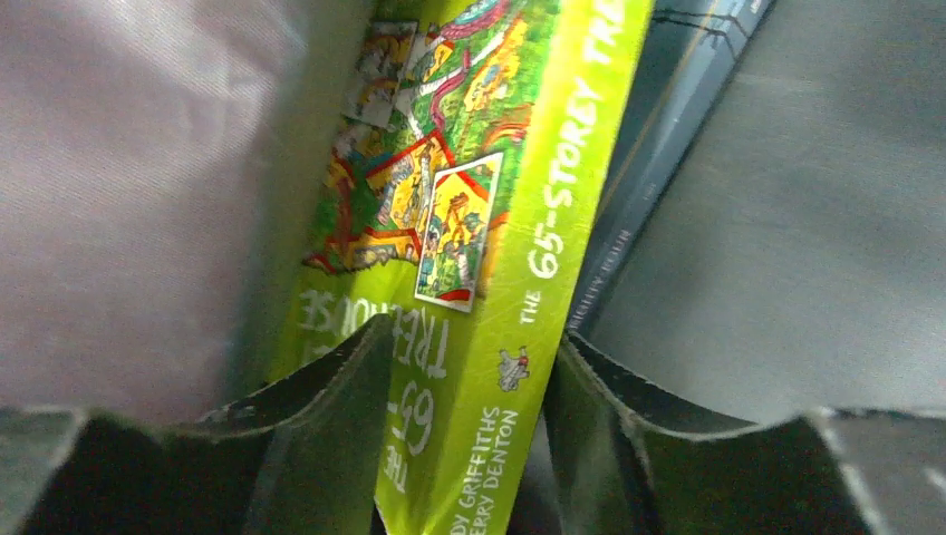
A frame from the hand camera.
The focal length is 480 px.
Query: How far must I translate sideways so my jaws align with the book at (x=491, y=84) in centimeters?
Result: 0.7 cm to the right
